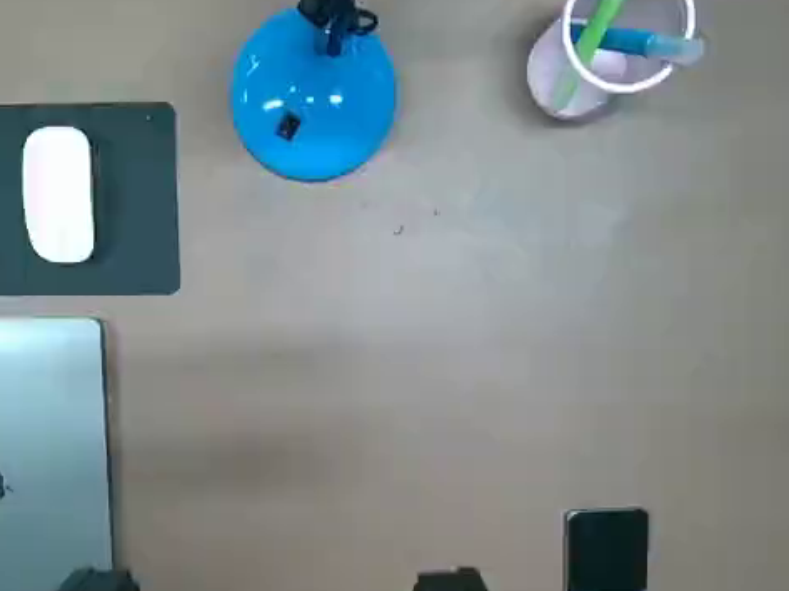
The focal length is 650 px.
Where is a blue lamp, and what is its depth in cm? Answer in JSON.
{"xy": [316, 74], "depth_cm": 52.9}
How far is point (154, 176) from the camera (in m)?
0.55
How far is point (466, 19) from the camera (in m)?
0.53
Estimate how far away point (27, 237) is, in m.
0.56
